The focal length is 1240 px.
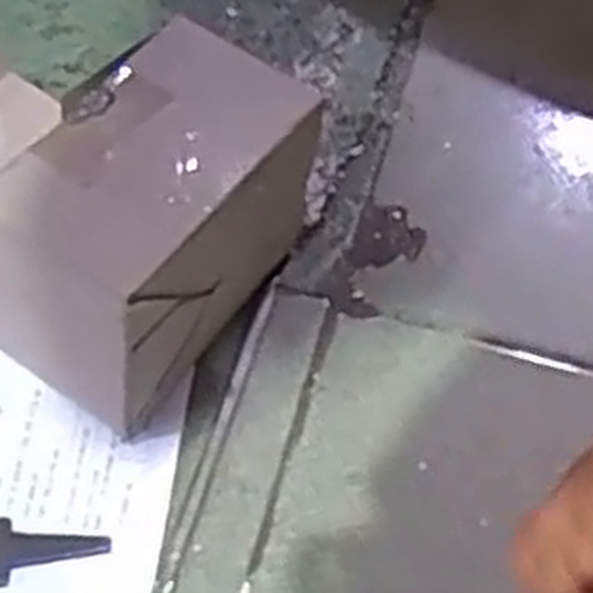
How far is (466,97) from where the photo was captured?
54.3 cm

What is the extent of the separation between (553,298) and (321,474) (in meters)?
0.119

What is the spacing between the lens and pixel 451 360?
0.473 meters

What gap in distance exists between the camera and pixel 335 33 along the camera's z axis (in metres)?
0.554

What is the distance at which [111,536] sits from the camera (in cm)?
42.0

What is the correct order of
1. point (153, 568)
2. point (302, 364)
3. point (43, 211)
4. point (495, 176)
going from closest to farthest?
point (43, 211)
point (153, 568)
point (302, 364)
point (495, 176)

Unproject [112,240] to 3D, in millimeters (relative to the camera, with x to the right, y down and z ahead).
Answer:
(-56, -17, 373)

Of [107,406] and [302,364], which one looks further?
[302,364]

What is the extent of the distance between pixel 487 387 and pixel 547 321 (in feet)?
0.127

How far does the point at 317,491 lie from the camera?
44.0 cm

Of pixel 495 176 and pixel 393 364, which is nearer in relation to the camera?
pixel 393 364

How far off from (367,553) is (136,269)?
0.439 ft

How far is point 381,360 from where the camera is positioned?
471 mm

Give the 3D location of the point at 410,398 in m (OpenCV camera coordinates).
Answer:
(0.042, 0.038, 0.464)

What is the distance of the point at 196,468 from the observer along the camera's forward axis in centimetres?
43.7

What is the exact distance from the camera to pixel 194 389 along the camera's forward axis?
45.2 centimetres

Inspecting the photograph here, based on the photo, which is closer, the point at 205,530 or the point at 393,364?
the point at 205,530

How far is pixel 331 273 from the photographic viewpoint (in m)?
0.489

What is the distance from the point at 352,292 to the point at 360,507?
8.8cm

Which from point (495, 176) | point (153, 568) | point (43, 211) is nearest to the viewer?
point (43, 211)

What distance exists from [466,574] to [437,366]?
0.266 feet

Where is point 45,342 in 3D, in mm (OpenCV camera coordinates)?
(-86, 16, 418)

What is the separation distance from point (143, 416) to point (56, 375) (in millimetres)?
34
